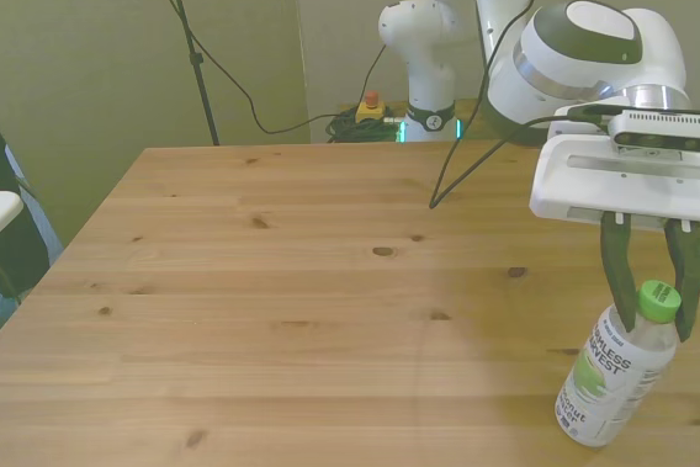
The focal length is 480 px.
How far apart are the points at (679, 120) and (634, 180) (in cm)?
6.8
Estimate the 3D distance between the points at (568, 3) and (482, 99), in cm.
14.9
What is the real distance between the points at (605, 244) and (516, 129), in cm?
17.4
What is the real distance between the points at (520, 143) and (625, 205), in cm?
16.3
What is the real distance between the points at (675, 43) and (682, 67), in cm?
3.1
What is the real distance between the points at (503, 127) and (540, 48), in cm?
11.0
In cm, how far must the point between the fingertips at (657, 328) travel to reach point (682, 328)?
1.6
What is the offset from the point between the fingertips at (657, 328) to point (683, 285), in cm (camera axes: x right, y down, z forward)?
2.3, -3.2, 0.4
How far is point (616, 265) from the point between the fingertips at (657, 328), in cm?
5.3
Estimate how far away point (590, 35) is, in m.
0.449
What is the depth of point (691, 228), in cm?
39.9
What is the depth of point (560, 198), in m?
0.429
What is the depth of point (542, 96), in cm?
49.7
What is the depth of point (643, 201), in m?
0.412
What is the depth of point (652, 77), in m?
0.459
